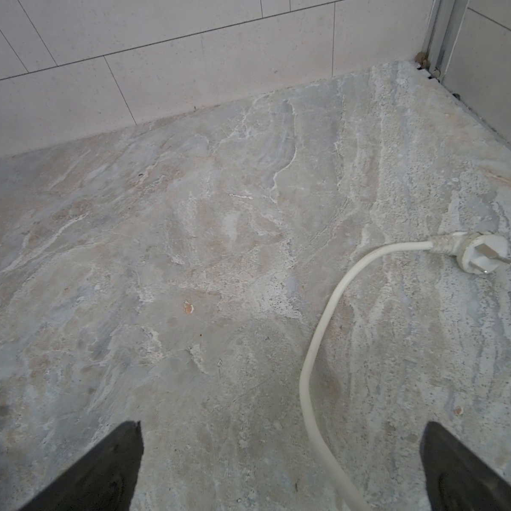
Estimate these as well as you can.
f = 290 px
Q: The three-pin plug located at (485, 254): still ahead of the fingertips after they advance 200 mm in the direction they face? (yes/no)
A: No.
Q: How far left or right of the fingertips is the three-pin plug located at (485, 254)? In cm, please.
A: right 15.4
